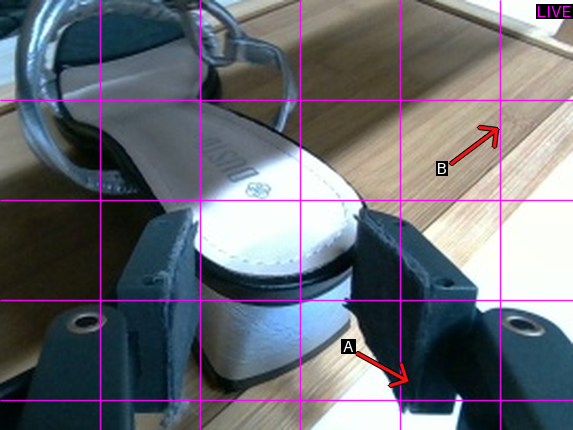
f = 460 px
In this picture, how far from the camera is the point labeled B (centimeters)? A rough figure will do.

25 cm

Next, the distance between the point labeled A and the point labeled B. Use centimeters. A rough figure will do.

21 cm

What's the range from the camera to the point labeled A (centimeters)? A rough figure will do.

8 cm

